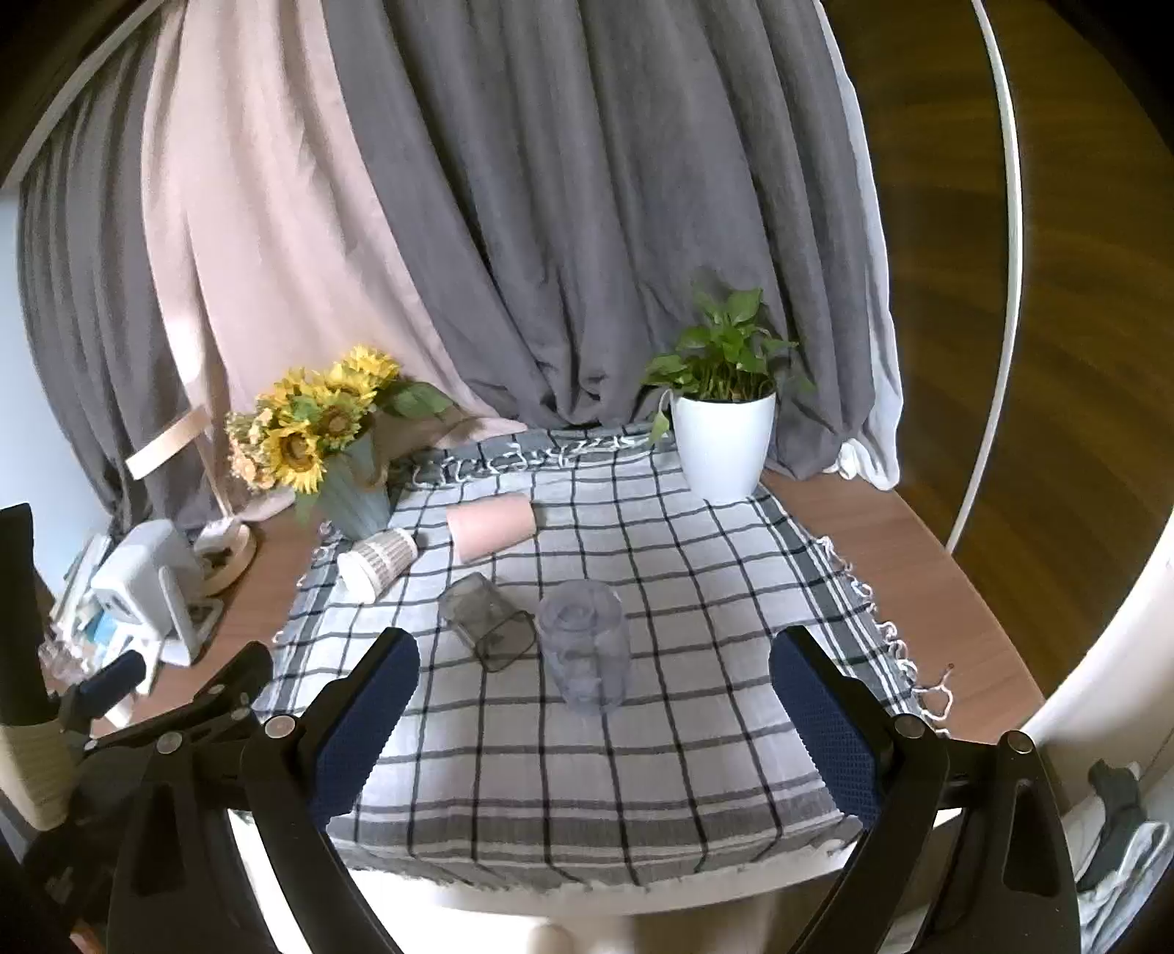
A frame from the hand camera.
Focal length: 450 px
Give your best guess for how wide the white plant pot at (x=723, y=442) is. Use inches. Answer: 4.7 in
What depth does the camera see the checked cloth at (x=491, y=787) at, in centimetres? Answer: 32.5 cm
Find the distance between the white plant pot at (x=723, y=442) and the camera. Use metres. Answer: 0.542 m
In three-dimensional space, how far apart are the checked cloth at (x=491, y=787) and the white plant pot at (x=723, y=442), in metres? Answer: 0.459 m
